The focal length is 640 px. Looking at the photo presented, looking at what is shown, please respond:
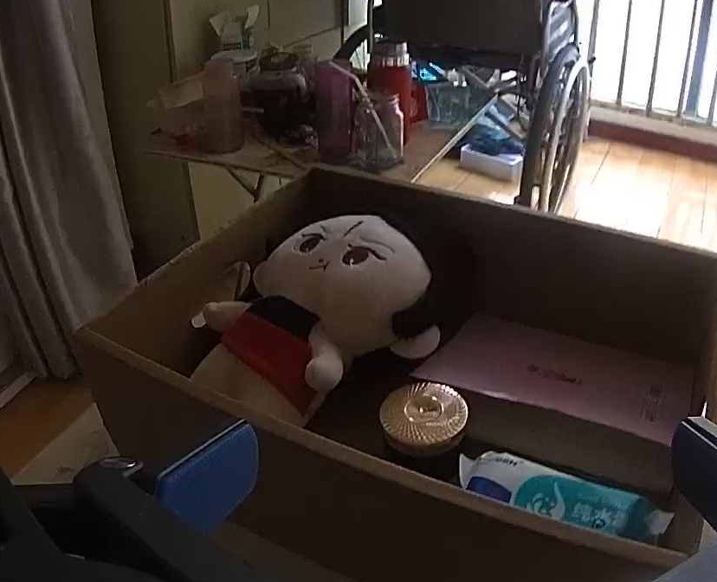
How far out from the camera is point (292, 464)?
0.31 meters

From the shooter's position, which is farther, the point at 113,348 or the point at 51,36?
the point at 51,36

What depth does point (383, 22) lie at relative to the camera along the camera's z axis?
1532mm

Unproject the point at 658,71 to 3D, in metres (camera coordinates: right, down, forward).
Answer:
(1.016, -0.766, 1.977)

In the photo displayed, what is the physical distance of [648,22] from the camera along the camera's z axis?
190.6 centimetres

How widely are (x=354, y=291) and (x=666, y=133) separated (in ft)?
6.48

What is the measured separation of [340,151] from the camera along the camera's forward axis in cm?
106.8

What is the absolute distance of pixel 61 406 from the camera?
1.25 meters

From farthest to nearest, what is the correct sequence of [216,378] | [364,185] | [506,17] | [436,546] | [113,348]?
[506,17]
[364,185]
[216,378]
[113,348]
[436,546]

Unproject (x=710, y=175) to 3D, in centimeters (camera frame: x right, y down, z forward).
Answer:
(117.4, -39.2, 193.1)

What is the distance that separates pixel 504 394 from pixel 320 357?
0.12 metres

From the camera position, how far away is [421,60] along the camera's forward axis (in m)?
1.56

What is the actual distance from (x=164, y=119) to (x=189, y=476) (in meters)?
1.18

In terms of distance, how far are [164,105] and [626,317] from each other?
97.9cm

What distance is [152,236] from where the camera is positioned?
1.61 meters

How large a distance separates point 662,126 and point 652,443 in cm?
195.5

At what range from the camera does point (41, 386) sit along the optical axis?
1.30 m

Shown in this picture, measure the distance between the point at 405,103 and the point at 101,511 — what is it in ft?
3.44

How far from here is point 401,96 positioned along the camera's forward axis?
105.1 centimetres

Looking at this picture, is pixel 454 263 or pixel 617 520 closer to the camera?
pixel 617 520

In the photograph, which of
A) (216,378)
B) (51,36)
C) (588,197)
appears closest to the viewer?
(216,378)

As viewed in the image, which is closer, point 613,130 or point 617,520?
point 617,520

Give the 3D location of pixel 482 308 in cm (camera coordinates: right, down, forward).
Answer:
(10.4, 1.5, 53.8)
